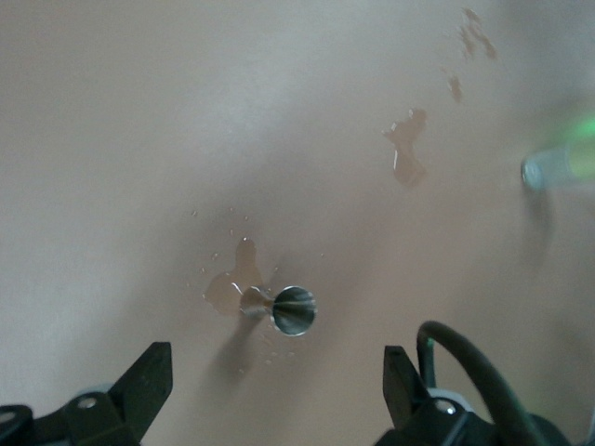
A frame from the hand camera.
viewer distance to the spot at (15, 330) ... 348 mm.
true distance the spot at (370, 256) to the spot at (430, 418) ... 446 mm.
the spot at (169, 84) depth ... 444 mm.
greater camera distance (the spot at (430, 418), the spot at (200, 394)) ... The spot at (200, 394).
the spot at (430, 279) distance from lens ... 585 mm.
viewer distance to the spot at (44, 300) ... 361 mm.
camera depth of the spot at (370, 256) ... 539 mm.
